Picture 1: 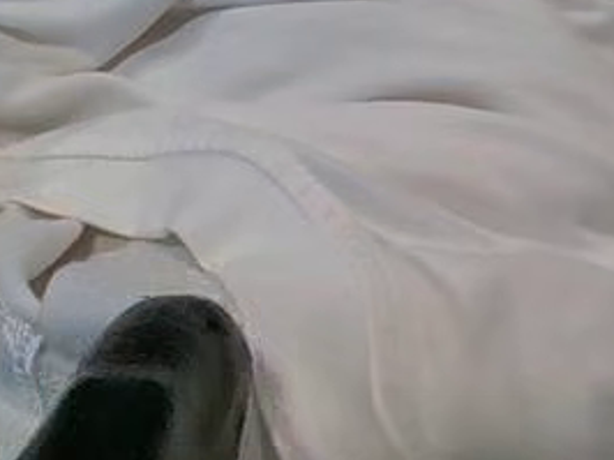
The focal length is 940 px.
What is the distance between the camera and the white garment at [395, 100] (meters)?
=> 0.178 m
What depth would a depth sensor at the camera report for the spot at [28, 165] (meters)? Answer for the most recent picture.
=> 0.175 m
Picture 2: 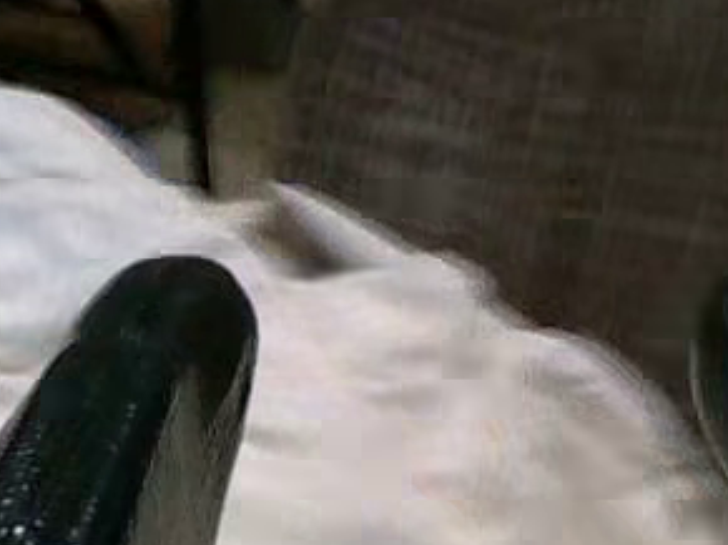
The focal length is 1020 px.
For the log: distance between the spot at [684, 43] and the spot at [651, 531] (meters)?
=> 0.259 m
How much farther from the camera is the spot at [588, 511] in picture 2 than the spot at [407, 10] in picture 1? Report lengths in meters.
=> 0.074 m
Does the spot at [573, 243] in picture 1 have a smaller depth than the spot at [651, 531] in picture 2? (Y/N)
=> Y
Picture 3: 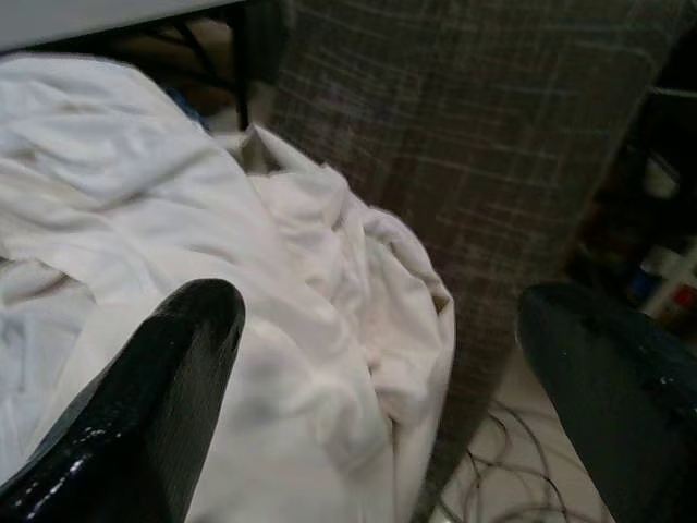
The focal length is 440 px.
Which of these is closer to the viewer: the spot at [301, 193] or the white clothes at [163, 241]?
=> the white clothes at [163, 241]
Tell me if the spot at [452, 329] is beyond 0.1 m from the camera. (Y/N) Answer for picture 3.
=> Y
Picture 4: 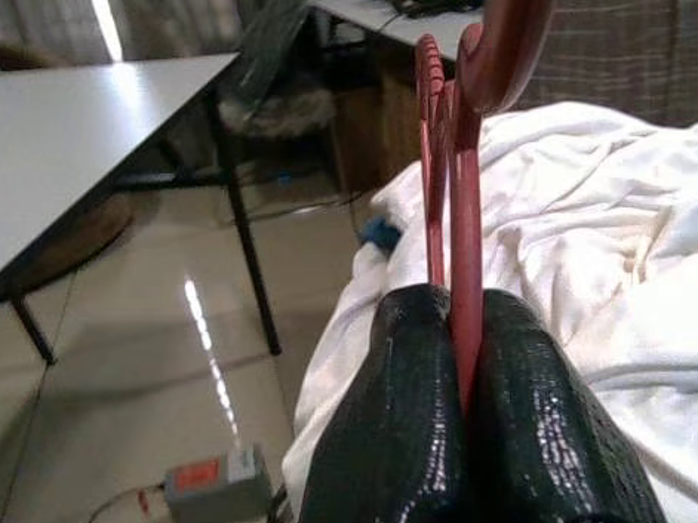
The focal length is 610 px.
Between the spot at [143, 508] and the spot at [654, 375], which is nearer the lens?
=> the spot at [654, 375]
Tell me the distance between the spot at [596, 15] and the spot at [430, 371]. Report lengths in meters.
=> 0.576 m
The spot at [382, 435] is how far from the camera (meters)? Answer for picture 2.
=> 0.271 m
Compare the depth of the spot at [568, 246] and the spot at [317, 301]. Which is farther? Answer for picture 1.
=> the spot at [568, 246]
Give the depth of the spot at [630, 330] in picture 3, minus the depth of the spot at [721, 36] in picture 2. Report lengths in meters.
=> -0.366 m
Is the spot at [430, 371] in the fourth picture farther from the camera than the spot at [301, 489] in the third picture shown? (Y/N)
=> N
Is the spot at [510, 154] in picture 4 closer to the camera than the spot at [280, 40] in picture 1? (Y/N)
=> N
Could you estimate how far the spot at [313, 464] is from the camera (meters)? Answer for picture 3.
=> 0.165 m
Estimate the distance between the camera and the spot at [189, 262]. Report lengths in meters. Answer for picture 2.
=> 0.100 m
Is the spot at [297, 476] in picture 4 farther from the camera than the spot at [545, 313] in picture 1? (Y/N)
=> Y
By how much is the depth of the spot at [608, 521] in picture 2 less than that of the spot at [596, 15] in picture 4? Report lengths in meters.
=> 0.277 m
